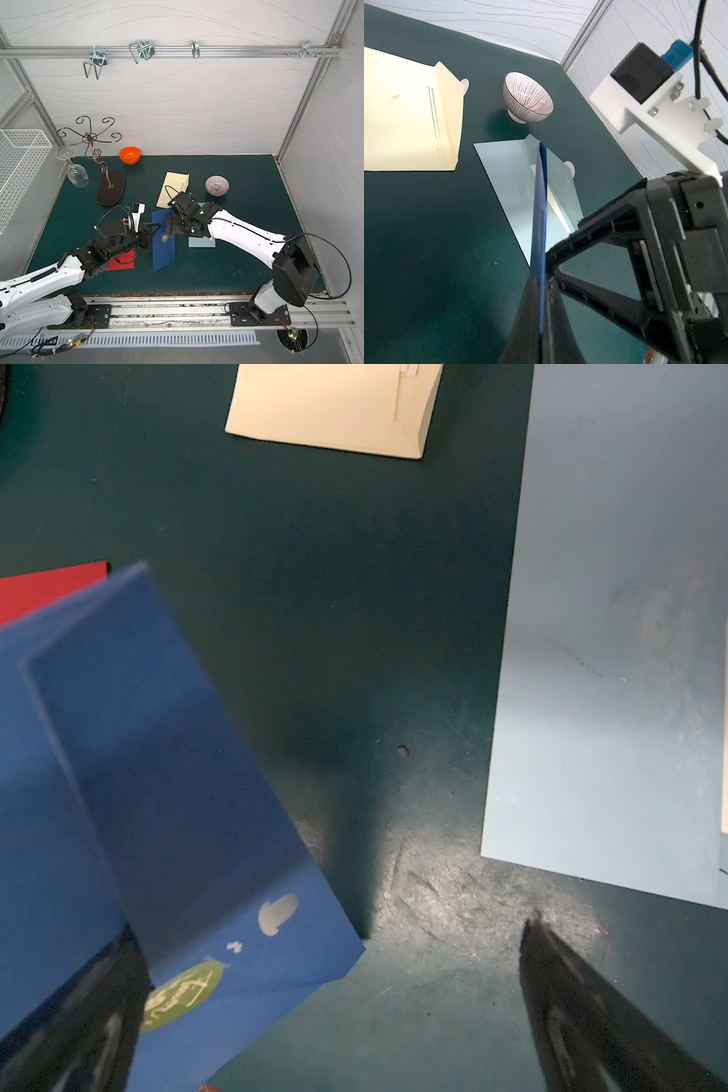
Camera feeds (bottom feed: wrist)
I need to line up with the gold seal sticker @ (183, 994). How far sideways in cm? No need to be exact. 4 cm left
What's the depth to the gold seal sticker @ (183, 994) in cm? No need to be exact. 12 cm
